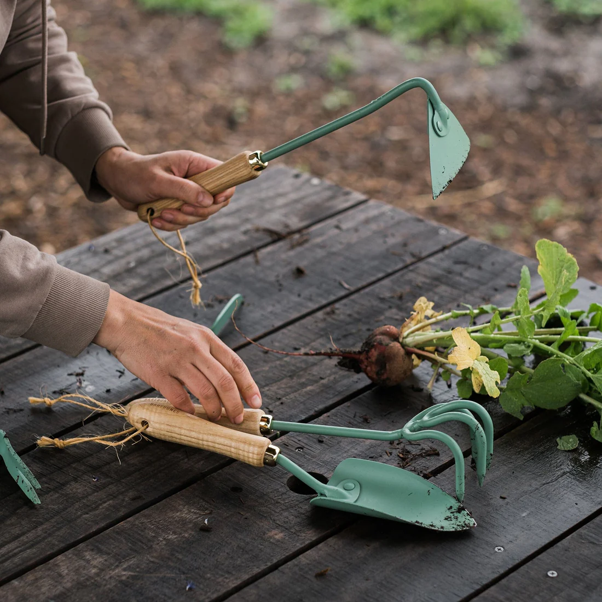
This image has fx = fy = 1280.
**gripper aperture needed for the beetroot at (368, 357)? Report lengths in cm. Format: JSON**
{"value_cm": 5.0}

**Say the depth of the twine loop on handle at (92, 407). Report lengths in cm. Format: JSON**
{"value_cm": 127.5}

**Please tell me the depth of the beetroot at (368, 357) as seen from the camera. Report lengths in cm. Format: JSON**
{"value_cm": 133.2}

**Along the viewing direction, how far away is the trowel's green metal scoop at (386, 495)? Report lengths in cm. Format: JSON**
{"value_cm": 117.5}

